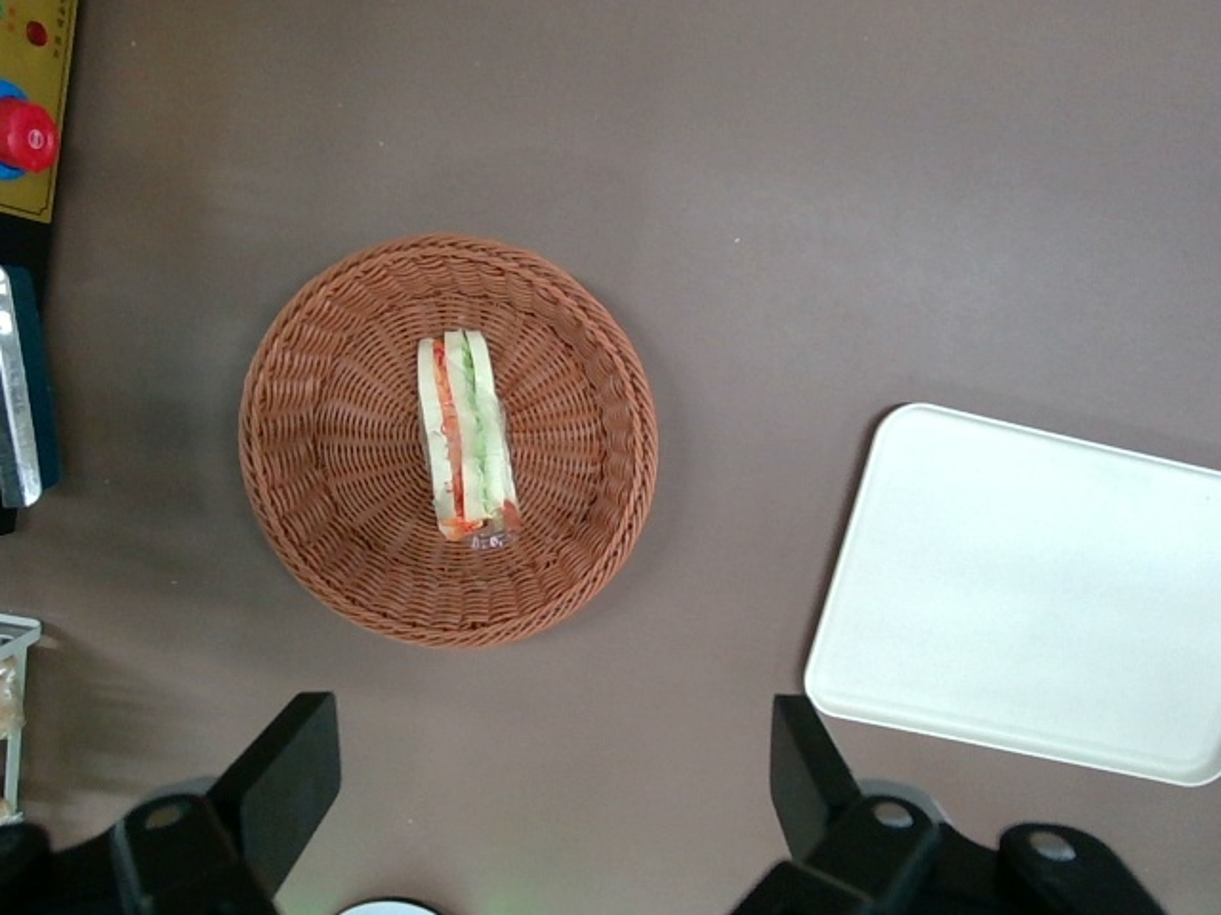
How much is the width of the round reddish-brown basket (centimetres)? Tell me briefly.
29.4 cm, roughly.
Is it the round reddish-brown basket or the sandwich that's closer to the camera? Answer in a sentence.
It's the sandwich.
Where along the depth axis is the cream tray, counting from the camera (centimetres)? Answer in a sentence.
I'd estimate 59.9 cm.
